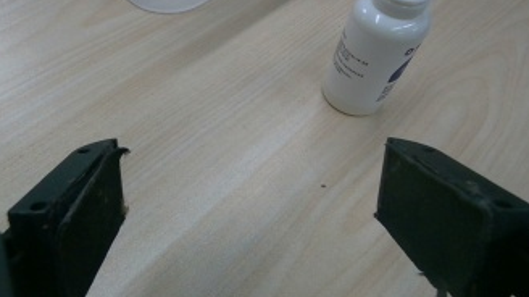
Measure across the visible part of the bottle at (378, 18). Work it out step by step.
Actual size ≈ 3.0 cm
Edges: (353, 6), (421, 40)
Apparent size = √((421 − 353)² + (40 − 6)²) = 76 px
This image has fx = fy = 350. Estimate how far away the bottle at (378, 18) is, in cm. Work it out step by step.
Depth = focal length × actual size / apparent size = 350 × 3.0 / 76 = 13.8 cm
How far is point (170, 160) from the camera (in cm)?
15.8
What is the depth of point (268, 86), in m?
0.186
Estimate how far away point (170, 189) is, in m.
0.149
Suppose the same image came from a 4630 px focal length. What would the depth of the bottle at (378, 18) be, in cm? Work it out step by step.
Depth = focal length × actual size / apparent size = 4630 × 3.0 / 76 = 182.8 cm
